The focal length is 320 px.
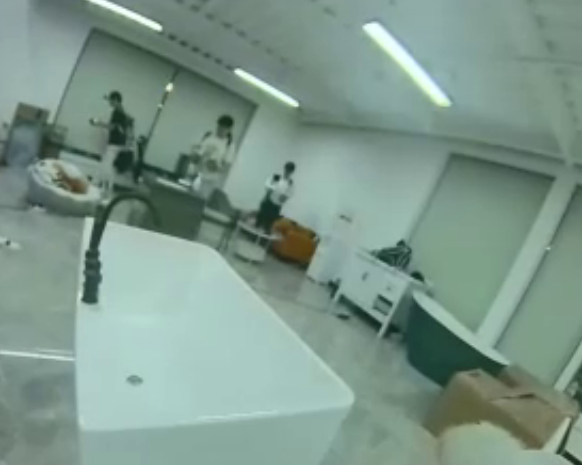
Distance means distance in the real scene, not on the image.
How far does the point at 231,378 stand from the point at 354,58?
386.8 cm

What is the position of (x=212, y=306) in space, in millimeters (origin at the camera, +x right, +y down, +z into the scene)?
(-429, 379, 1705)

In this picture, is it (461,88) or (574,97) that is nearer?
(574,97)

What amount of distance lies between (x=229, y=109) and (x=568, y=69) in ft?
19.941

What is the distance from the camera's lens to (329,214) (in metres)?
5.840

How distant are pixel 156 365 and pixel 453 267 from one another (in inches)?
139.11

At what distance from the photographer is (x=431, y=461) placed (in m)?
1.392

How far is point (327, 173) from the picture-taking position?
625.0cm

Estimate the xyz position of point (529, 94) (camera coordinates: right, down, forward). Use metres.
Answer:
(2.111, -1.414, 2.506)

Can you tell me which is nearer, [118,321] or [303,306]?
[118,321]

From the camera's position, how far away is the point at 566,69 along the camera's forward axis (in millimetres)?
1963

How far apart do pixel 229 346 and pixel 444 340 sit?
7.165 ft

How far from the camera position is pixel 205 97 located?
6617 mm

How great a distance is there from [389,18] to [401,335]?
350.4cm

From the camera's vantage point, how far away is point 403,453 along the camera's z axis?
56.17 inches

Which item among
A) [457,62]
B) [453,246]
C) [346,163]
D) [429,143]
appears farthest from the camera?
[346,163]

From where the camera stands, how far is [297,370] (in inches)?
40.57

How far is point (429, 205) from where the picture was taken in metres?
4.292

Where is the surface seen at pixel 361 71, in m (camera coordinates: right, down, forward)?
(0.831, -2.114, 4.082)

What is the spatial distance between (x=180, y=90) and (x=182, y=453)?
272.42 inches

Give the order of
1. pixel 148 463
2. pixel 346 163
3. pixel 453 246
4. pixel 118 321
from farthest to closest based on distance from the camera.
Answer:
pixel 346 163
pixel 453 246
pixel 118 321
pixel 148 463

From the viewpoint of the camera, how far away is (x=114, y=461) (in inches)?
19.08

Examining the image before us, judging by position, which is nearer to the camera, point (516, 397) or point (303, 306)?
point (516, 397)
